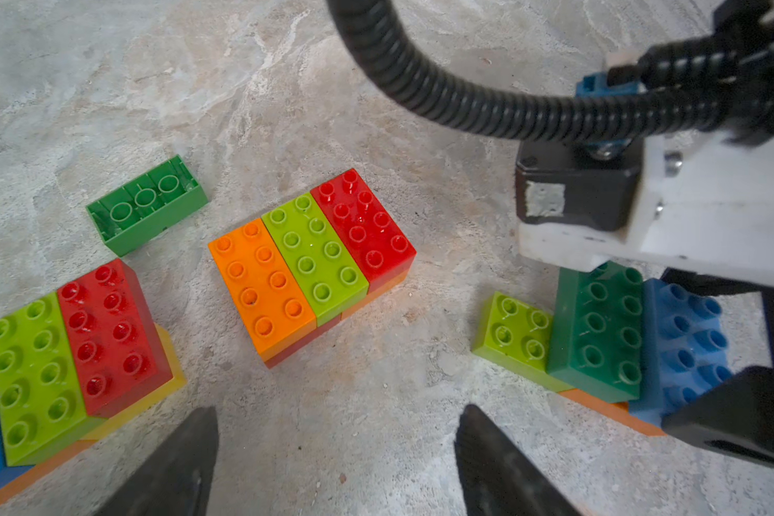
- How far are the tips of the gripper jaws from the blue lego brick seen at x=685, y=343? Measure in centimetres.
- 16.4 cm
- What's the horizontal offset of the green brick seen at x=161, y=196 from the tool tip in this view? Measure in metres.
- Left 0.113 m
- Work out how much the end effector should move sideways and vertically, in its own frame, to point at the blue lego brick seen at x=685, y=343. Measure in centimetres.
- Right 15.3 cm and down 2.7 cm
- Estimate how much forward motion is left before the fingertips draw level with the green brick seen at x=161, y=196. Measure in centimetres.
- 14.5 cm
